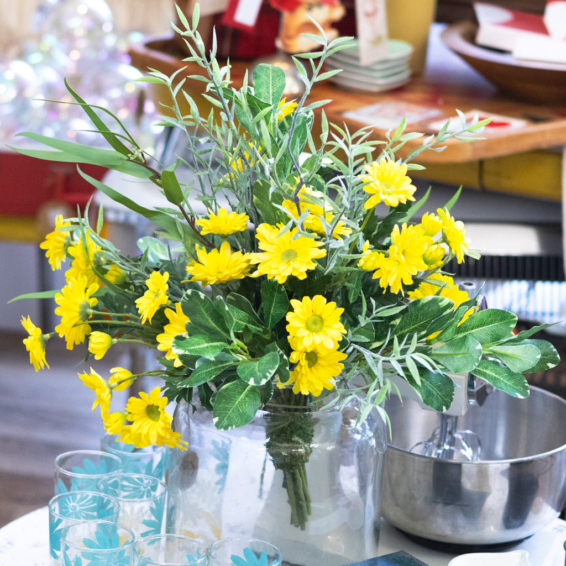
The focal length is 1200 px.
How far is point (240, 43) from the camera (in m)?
2.18
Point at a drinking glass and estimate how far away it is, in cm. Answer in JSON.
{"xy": [84, 470], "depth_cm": 115.5}
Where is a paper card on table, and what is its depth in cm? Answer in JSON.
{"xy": [391, 114], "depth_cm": 185.2}
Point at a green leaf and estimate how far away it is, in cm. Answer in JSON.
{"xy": [84, 156], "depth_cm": 98.7}
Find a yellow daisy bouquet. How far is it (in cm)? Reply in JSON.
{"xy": [272, 266], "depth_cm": 92.3}
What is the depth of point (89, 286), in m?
1.03
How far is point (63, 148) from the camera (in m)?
0.98
